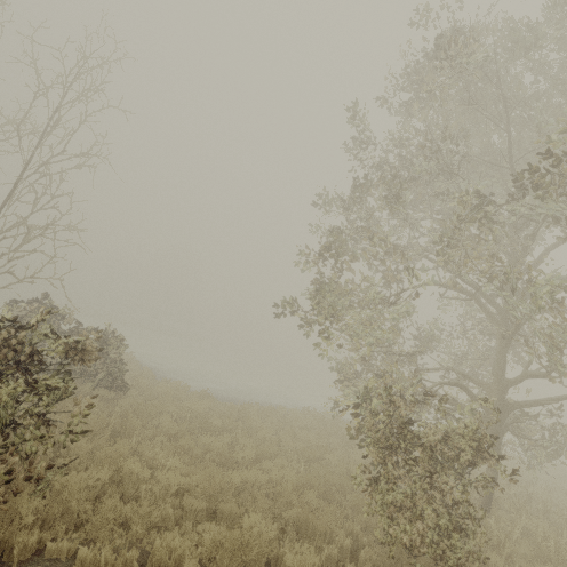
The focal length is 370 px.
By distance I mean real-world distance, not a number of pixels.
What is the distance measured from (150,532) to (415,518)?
4237 mm

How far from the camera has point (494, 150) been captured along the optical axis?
424 inches

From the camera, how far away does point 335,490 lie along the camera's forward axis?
886cm

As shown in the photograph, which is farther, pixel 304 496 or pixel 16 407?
pixel 304 496

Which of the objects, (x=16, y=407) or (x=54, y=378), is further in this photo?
(x=54, y=378)

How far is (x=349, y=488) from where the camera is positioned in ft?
30.0

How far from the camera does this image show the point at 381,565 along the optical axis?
20.2ft

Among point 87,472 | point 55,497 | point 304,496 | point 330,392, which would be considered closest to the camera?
point 55,497

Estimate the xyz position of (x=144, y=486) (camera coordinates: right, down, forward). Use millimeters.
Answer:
(-2417, 3573, 6878)

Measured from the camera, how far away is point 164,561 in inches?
206

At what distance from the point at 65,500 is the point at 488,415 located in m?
9.86

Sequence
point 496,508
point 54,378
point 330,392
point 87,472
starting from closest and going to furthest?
point 54,378, point 87,472, point 496,508, point 330,392

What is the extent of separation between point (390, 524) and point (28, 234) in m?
11.4

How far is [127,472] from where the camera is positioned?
7.05 meters

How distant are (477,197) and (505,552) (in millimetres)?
7133

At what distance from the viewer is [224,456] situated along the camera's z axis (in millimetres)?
9316

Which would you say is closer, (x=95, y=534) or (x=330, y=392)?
(x=95, y=534)

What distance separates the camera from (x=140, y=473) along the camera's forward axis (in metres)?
7.05

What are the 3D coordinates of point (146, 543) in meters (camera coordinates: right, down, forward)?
(-2.04, 3.93, 5.95)

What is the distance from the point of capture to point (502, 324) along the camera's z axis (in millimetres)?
10567
